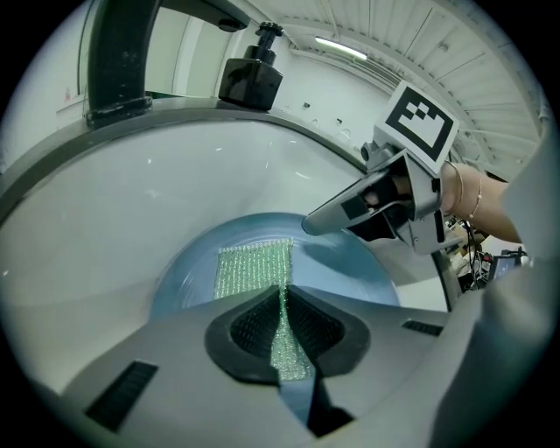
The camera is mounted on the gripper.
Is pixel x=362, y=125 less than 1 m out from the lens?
no

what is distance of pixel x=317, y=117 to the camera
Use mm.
3125 mm

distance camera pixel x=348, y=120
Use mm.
2826 mm

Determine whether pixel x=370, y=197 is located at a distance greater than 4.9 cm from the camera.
yes

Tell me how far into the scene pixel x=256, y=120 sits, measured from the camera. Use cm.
15.1 cm

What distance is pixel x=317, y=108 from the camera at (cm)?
297.2 cm

